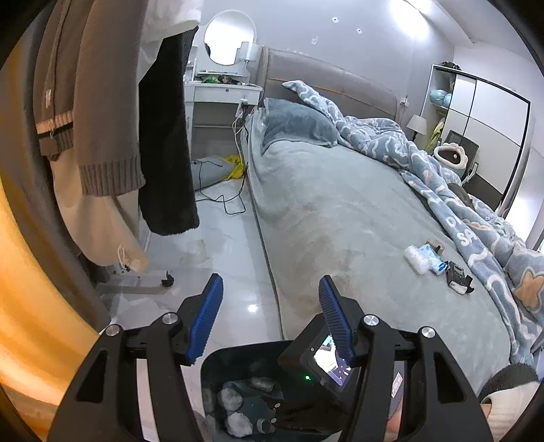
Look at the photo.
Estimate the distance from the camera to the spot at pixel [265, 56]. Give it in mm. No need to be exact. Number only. 1272
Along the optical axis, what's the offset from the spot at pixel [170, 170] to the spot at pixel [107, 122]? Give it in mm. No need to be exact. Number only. -275
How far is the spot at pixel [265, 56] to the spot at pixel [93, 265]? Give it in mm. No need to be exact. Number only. 1762
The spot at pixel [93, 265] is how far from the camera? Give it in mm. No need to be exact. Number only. 506
